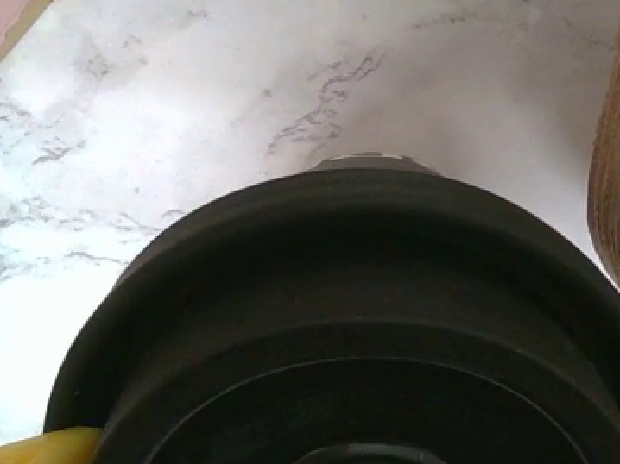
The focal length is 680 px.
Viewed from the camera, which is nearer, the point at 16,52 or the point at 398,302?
the point at 398,302

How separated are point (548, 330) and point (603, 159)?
0.245 feet

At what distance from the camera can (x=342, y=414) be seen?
0.249ft

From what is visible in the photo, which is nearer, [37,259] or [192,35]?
[192,35]

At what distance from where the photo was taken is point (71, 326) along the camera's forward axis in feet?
0.744

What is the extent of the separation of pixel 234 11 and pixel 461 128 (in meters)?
0.073

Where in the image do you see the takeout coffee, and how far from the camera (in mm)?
(372, 373), 74 mm

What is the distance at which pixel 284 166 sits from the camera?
20.3cm

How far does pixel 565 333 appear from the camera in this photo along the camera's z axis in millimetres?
83

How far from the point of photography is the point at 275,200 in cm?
8.5

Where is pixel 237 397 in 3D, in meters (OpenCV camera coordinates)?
(-0.008, 0.018, 0.077)

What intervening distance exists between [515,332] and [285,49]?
0.455ft

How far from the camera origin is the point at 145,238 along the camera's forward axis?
21.5 cm

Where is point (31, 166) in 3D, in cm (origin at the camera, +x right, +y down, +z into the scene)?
(-8.2, -2.0, 21.5)

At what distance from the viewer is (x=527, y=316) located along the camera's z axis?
0.079 meters

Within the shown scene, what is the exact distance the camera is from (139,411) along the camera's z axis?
7.6 centimetres

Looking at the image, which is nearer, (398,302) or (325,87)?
(398,302)

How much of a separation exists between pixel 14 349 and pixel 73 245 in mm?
42
